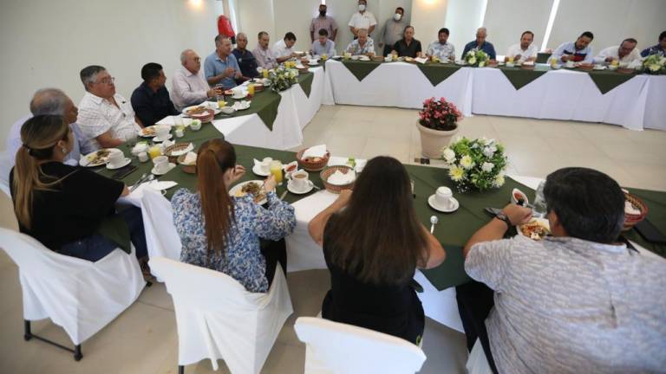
Question: is the terracotta flower pot at pixel [434, 140] thinner than 1 m across
Write 1 for yes and 0 for no.
Answer: 1

Question: For my lab report, what is the width of the white flower arrangement at pixel [475, 163]?
Answer: 0.34 m

Question: Would you say the white flower arrangement at pixel [475, 163] or the white plate at pixel [93, 156] is farther from the camera?
Answer: the white plate

Question: Say the depth of the terracotta flower pot at pixel [434, 140].
Answer: 3.41 m

Question: Estimate the real-world distance between the white flower arrangement at pixel [475, 163] and the white plate at pixel [93, 156].
Answer: 2.27 m

Question: How long is the white plate at pixel [93, 156] physically?
Answer: 0.27 m

